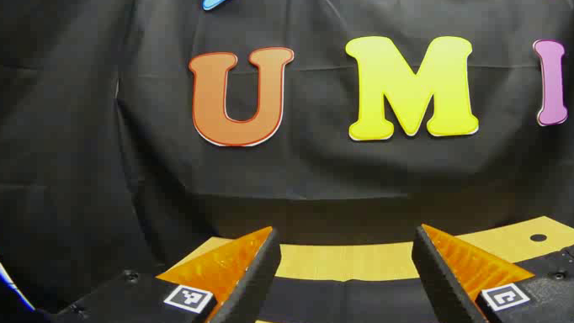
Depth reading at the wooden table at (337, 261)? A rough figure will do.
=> Looking through the camera, the wooden table at (337, 261) is about 0.63 m away.
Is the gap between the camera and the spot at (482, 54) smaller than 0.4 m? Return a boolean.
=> false
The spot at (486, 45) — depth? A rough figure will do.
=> The photo places the spot at (486, 45) at a depth of 0.59 m.
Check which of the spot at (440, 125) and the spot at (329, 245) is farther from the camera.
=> Between the spot at (440, 125) and the spot at (329, 245), the more distant from the lens is the spot at (329, 245).
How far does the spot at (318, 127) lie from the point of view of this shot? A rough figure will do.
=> The z-distance from the camera to the spot at (318, 127) is 0.74 m.
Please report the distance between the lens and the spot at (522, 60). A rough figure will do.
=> The camera depth at the spot at (522, 60) is 0.56 m.
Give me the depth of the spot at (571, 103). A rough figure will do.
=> The spot at (571, 103) has a depth from the camera of 0.52 m.
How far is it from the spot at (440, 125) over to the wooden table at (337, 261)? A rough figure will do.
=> Taking depth into account, the spot at (440, 125) and the wooden table at (337, 261) are 0.50 m apart.
